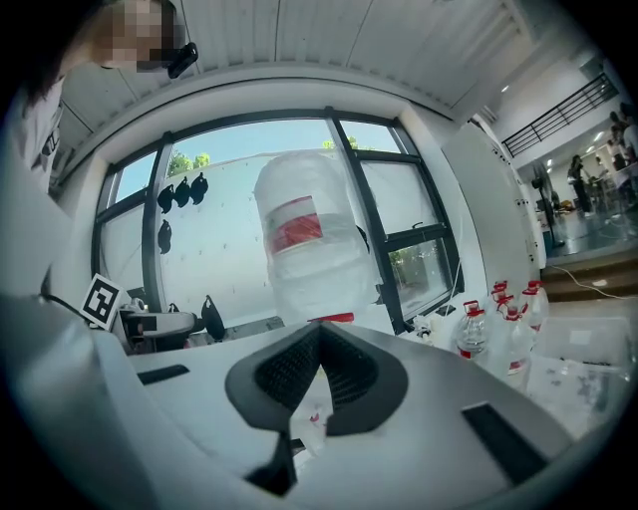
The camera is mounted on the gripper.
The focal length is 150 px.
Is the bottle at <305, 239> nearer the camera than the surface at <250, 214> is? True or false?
true
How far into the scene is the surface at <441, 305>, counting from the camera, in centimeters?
111.0 cm
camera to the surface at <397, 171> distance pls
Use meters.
1.291 m
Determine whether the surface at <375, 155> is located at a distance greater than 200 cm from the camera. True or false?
false
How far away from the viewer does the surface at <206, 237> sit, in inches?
35.9 in
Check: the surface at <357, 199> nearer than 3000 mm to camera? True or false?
true
